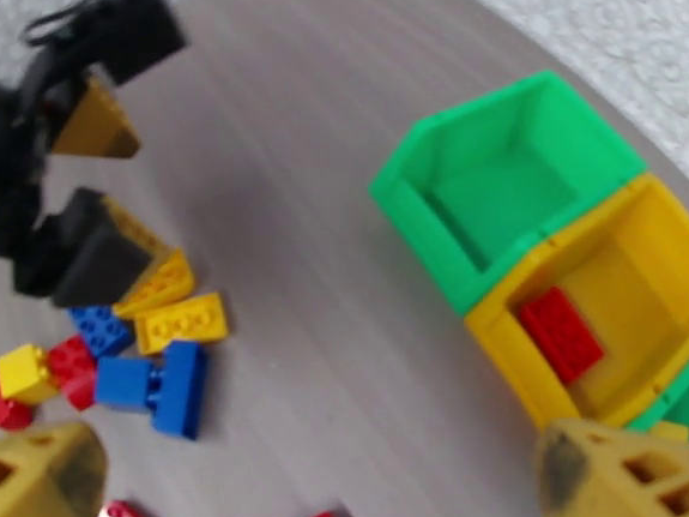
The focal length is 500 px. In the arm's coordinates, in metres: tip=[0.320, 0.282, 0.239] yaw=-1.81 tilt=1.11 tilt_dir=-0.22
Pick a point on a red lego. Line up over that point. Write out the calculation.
Red lego: pixel (561, 334)
Spot straight below the gripper: (343, 503)
Error right in the picture ≈ 0.149 m
Error up in the picture ≈ 0.097 m
Picture right, in the arm's axes = (cos(yaw), sin(yaw)) = (cos(-1.81), sin(-1.81)) = (-0.237, -0.972)
Picture up, in the arm's axes = (-sin(yaw), cos(yaw)) = (0.972, -0.237)
Move = error right × picture right + error up × picture up = 0.149 × (-0.237, -0.972) + 0.097 × (0.972, -0.237) = (0.059, -0.168) m
New position = tip + move = (0.320, 0.282) + (0.059, -0.168) = (0.379, 0.114) m
Distance to move = √(0.059² + (-0.168)²) = 0.178 m
Lined up before the move (within 0.02 m)? 0.178 ≥ 0.02, so no
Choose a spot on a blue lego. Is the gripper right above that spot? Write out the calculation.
Blue lego: pixel (108, 336)
Spot straight below the gripper: (343, 503)
Error right in the picture ≈ -0.165 m
Error up in the picture ≈ 0.105 m
Picture right, in the arm's axes = (cos(yaw), sin(yaw)) = (cos(-1.81), sin(-1.81)) = (-0.237, -0.972)
Picture up, in the arm's axes = (-sin(yaw), cos(yaw)) = (0.972, -0.237)
Move = error right × picture right + error up × picture up = -0.165 × (-0.237, -0.972) + 0.105 × (0.972, -0.237) = (0.141, 0.135) m
New position = tip + move = (0.320, 0.282) + (0.141, 0.135) = (0.461, 0.417) m
Distance to move = √(0.141² + 0.135²) = 0.195 m
Lined up (within 0.02 m)? 0.195 ≥ 0.02, so no
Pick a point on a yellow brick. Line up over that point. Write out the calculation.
Yellow brick: pixel (198, 318)
Spot straight below the gripper: (343, 503)
Error right in the picture ≈ -0.101 m
Error up in the picture ≈ 0.126 m
Picture right, in the arm's axes = (cos(yaw), sin(yaw)) = (cos(-1.81), sin(-1.81)) = (-0.237, -0.972)
Picture up, in the arm's axes = (-sin(yaw), cos(yaw)) = (0.972, -0.237)
Move = error right × picture right + error up × picture up = -0.101 × (-0.237, -0.972) + 0.126 × (0.972, -0.237) = (0.146, 0.068) m
New position = tip + move = (0.320, 0.282) + (0.146, 0.068) = (0.466, 0.350) m
Distance to move = √(0.146² + 0.068²) = 0.161 m
Lined up before the move (within 0.02 m)? 0.161 ≥ 0.02, so no
